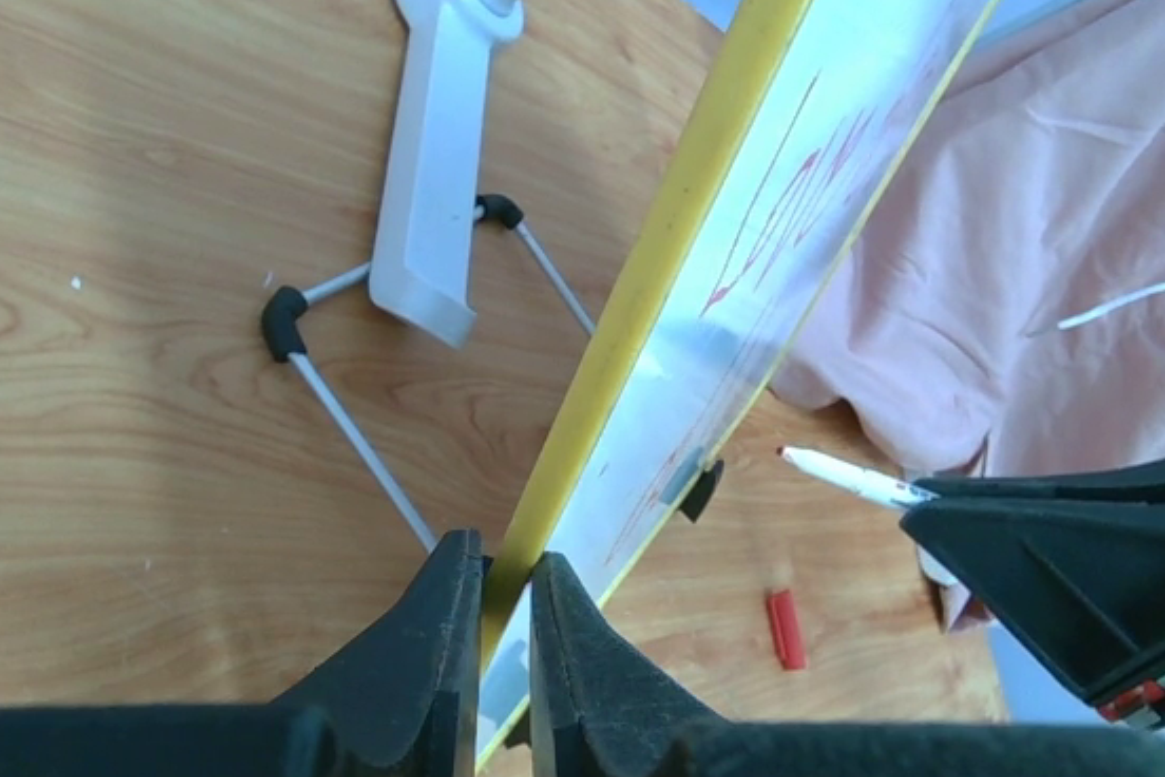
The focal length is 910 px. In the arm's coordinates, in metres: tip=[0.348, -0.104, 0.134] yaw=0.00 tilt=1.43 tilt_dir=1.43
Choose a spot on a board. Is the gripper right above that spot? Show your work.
Board: at (781, 83)
Going straight down, the gripper lands at: (149, 687)
Offset right in the image ~ -0.030 m (measured parallel to the ground, though from here the point appears right of the landing spot)
Offset up in the image ~ 0.029 m
Image right, in the arm's axes = (cos(yaw), sin(yaw)) = (cos(0.00), sin(0.00)) = (1.000, 0.000)
Image up, in the arm's axes = (-sin(yaw), cos(yaw)) = (0.000, 1.000)
Move = offset right * image right + offset up * image up = -0.030 * (1.000, 0.000) + 0.029 * (0.000, 1.000) = (-0.030, 0.029) m
Target = tip + move = (0.348, -0.104) + (-0.030, 0.029) = (0.318, -0.075) m
Length of the move = sqrt((-0.030)**2 + 0.029**2) = 0.042 m
Lined up (within 0.02 m)? 0.042 >= 0.02, so no
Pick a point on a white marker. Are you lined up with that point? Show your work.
White marker: at (864, 482)
Going straight down, the gripper lands at: (149, 687)
Offset right in the image ~ 0.181 m
Offset up in the image ~ 0.085 m
Image right, in the arm's axes = (cos(yaw), sin(yaw)) = (cos(0.00), sin(0.00)) = (1.000, 0.000)
Image up, in the arm's axes = (-sin(yaw), cos(yaw)) = (0.000, 1.000)
Move = offset right * image right + offset up * image up = 0.181 * (1.000, 0.000) + 0.085 * (0.000, 1.000) = (0.181, 0.085) m
Target = tip + move = (0.348, -0.104) + (0.181, 0.085) = (0.529, -0.019) m
Length of the move = sqrt(0.181**2 + 0.085**2) = 0.200 m
Lined up (within 0.02 m)? 0.200 >= 0.02, so no
